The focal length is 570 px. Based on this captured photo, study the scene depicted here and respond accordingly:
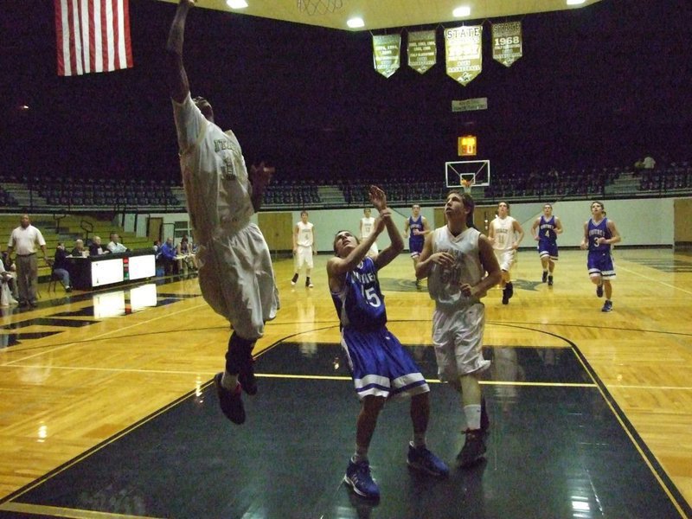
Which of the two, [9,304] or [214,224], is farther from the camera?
[9,304]

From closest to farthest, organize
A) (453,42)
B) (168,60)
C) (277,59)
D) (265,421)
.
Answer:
(168,60) < (265,421) < (453,42) < (277,59)

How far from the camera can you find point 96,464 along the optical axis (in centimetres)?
348

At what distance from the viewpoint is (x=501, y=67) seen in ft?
71.3

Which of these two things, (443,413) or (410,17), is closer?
(443,413)

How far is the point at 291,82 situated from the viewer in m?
21.2

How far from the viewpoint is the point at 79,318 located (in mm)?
9195

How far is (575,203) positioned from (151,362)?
22321 millimetres

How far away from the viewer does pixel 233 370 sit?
304 centimetres

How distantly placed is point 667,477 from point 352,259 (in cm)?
209

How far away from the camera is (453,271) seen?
3586mm

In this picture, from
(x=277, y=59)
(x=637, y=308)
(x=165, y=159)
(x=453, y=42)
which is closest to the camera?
(x=637, y=308)

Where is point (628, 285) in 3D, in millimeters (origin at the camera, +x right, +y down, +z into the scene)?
(5934, 536, 12016)

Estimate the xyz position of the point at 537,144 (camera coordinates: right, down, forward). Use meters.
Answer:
(9.01, -5.39, 26.89)

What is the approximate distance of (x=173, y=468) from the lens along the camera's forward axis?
11.1ft

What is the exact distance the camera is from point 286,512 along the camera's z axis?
9.30ft

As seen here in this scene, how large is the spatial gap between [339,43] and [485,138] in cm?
986

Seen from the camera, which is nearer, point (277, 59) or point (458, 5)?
point (458, 5)

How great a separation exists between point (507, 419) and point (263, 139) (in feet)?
77.2

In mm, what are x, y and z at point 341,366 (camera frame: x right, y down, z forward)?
(-48, 1074, 5750)

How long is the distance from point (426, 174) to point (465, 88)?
5.08 m

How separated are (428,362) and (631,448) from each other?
245cm

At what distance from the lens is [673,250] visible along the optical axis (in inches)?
914
